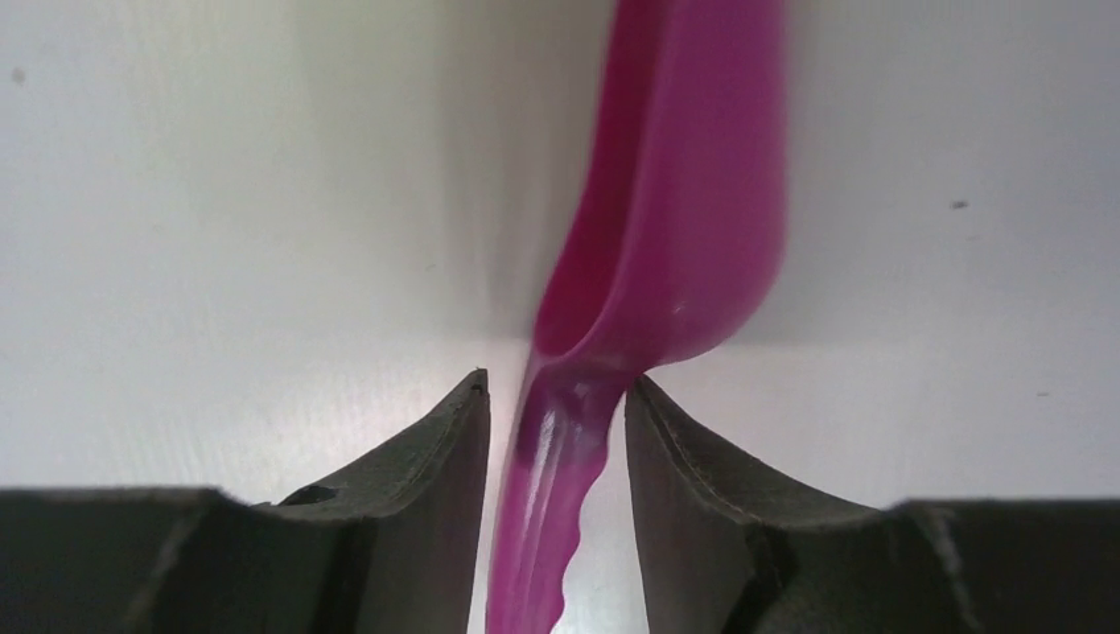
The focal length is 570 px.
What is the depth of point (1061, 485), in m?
0.171
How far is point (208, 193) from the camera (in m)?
0.157
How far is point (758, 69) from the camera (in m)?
0.138
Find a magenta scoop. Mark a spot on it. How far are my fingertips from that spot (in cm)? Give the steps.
Where the fingertips would meet: at (558, 382), depth ≈ 14.9 cm
Magenta scoop: at (666, 270), depth ≈ 15.1 cm
Ahead = object depth - fingertip depth = 15.1 - 14.9 = 0.2 cm
Right of the fingertips ≈ 2.8 cm
Down from the fingertips ≈ -2.9 cm
Total distance = sqrt(ahead^2 + right^2 + down^2) = sqrt(0.2^2 + 2.8^2 + (-2.9)^2) = 4.0 cm
